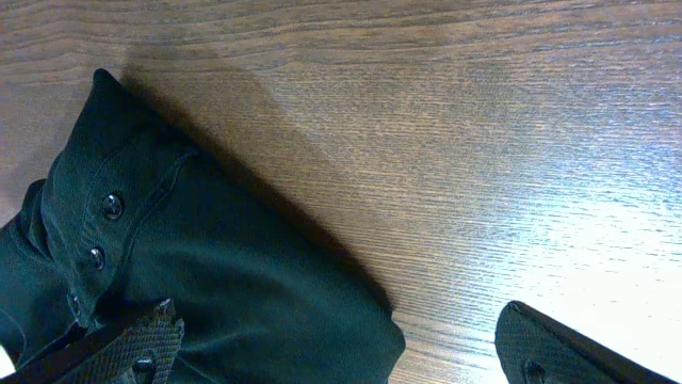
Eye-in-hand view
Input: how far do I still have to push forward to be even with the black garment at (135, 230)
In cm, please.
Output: Around 8 cm.
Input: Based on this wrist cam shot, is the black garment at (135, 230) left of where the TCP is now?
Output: Yes.
